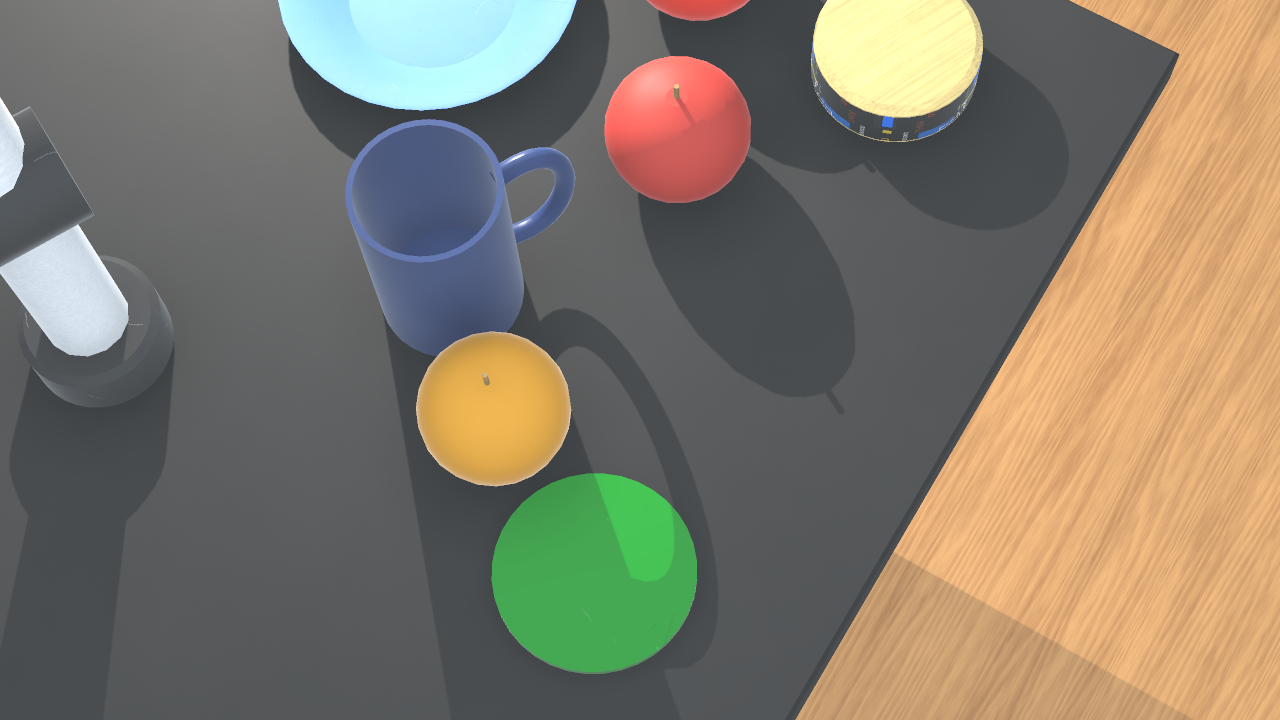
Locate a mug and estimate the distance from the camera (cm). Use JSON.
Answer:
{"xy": [438, 212], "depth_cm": 105.9}

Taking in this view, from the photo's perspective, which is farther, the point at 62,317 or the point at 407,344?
the point at 407,344

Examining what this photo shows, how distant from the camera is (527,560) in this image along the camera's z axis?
101.0cm

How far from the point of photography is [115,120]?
1.109 meters

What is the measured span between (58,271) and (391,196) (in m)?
0.163

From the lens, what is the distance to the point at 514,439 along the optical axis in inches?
38.45

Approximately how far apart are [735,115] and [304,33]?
9.21 inches

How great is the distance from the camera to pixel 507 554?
1.011 meters

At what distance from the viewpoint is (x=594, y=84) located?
1.109 meters

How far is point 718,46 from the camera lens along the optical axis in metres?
1.115

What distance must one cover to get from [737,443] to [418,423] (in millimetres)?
154

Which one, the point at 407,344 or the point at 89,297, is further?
the point at 407,344

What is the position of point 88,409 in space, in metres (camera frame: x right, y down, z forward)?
(-0.270, 0.024, 1.049)

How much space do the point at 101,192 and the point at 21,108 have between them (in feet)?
0.222

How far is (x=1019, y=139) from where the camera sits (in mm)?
1089

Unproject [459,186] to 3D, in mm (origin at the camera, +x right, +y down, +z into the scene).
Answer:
(-87, -83, 1031)

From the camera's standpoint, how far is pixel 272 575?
1015 mm
